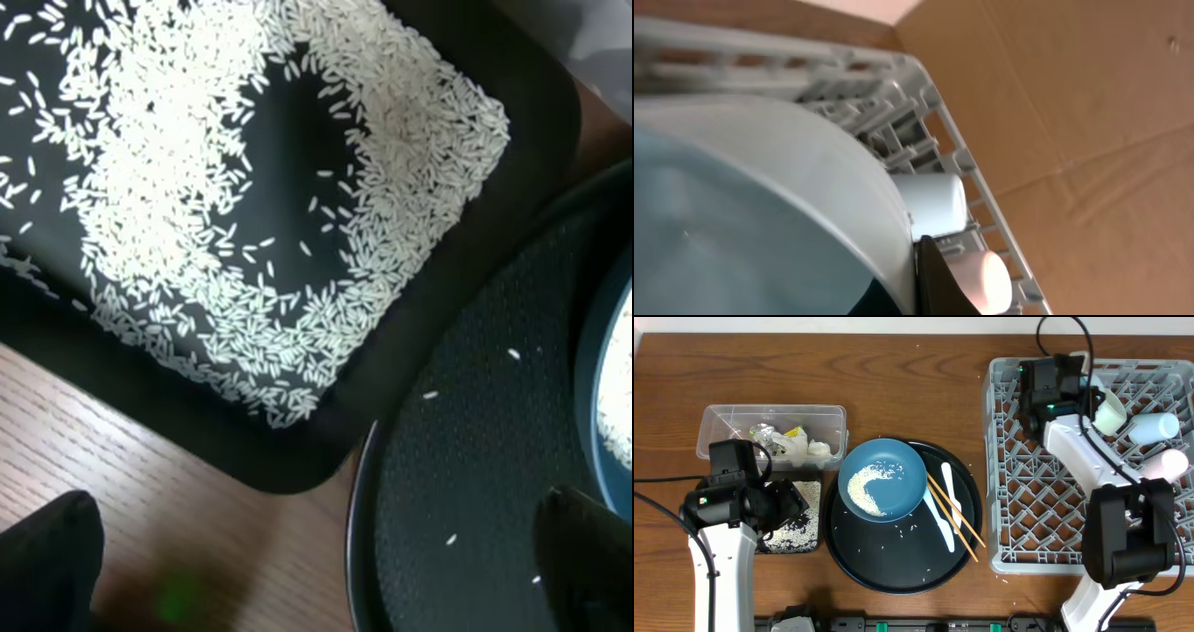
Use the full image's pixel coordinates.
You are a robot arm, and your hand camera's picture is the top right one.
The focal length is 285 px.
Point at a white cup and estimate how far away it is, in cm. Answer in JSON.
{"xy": [932, 206], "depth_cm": 27.2}
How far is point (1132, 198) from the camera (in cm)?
44.5
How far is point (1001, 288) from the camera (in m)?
0.275
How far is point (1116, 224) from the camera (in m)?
0.465
